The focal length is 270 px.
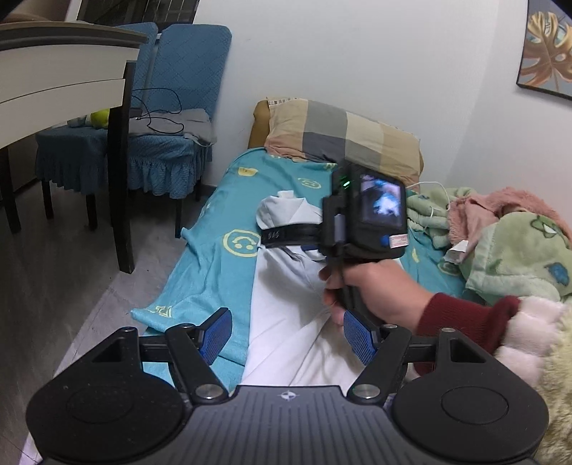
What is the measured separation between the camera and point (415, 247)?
614mm

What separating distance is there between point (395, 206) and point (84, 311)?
0.89 m

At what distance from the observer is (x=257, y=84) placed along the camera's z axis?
1.13 metres

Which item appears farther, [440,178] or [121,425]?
[440,178]

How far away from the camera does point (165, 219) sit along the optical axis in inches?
45.56

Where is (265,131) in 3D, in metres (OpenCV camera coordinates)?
(-0.086, -0.426, 1.075)

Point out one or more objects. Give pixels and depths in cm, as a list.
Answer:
- dark-legged table (121, 178): 66.1 cm

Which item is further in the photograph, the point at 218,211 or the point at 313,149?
the point at 313,149

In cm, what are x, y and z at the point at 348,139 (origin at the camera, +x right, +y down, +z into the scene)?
(24.7, -37.3, 100.5)

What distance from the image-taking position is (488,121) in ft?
3.26

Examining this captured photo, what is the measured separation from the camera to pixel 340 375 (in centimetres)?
24.6

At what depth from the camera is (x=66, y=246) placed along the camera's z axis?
0.84 meters

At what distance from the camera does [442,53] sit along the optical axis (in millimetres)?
983

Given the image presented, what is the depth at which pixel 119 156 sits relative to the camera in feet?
2.02

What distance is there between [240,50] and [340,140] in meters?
0.66

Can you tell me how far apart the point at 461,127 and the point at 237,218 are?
4.504 ft

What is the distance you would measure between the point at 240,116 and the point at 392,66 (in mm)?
794

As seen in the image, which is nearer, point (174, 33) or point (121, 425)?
point (121, 425)
